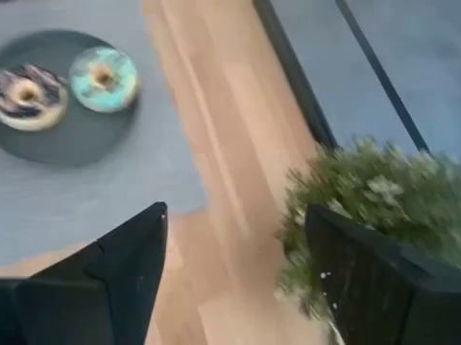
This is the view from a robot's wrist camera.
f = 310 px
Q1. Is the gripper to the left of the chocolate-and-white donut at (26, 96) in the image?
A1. no

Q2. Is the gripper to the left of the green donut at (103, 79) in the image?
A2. no

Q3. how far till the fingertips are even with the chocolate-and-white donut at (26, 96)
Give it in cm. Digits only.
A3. 27.8

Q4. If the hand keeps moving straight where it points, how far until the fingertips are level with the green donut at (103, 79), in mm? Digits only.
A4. 308

